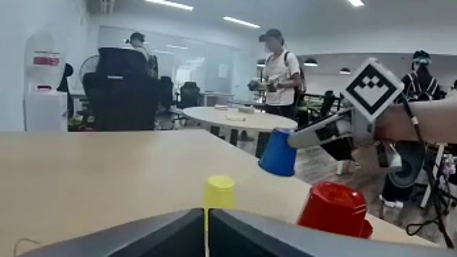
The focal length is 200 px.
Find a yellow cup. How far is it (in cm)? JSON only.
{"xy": [220, 186], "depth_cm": 30.1}
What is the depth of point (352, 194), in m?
0.132
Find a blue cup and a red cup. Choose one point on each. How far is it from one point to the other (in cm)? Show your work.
Blue cup: at (279, 156), depth ~ 32.9 cm
Red cup: at (335, 207), depth ~ 12.2 cm
Gap in the image plane ~ 3.2 cm
Depth gap = 32.9 - 12.2 = 20.7 cm
Distance = sqrt(gap in the image plane**2 + depth gap**2) = sqrt(3.2**2 + 20.7**2) = 20.9 cm
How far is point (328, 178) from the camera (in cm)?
224.1
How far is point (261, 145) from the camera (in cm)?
171.0
